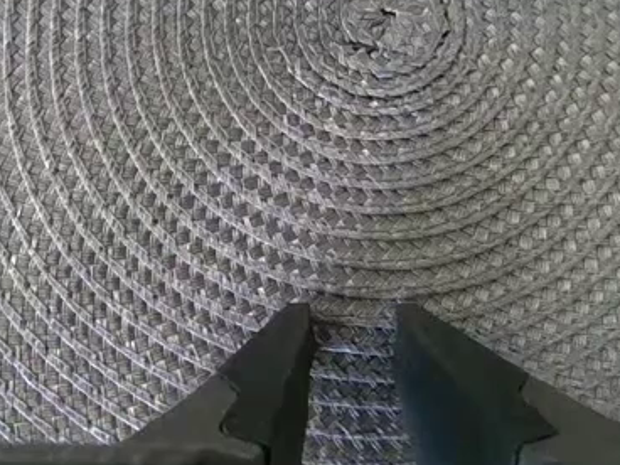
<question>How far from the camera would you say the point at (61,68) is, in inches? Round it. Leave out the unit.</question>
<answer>4</answer>
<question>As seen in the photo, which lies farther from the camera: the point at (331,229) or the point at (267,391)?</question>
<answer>point at (331,229)</answer>
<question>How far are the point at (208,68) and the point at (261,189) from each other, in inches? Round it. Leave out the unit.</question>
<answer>1</answer>
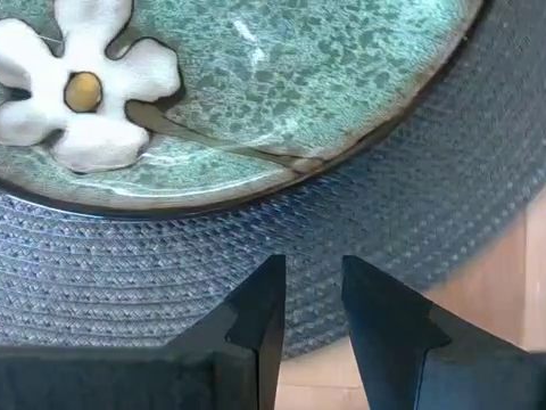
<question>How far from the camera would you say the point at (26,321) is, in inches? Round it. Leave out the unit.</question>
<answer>5</answer>
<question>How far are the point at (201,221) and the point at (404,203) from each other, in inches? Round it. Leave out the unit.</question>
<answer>3</answer>
